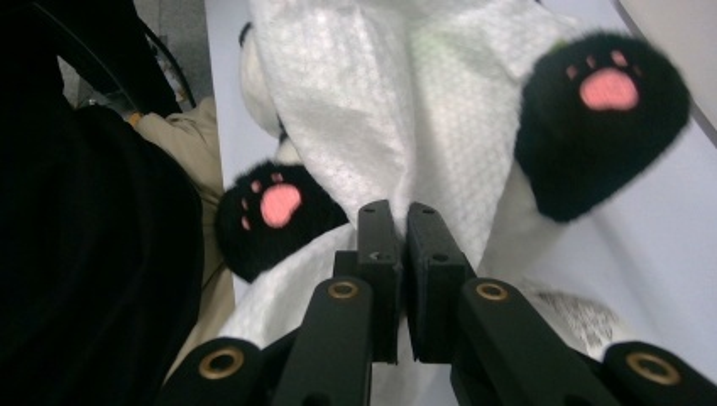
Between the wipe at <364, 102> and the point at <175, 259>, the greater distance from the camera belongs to the point at <175, 259>.
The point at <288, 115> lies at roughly 0.128 m from the camera.
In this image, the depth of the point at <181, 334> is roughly 0.332 m.
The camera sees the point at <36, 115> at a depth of 0.331 m.
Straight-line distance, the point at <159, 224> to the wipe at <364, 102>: 0.285 m.
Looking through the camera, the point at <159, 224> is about 0.332 m away.
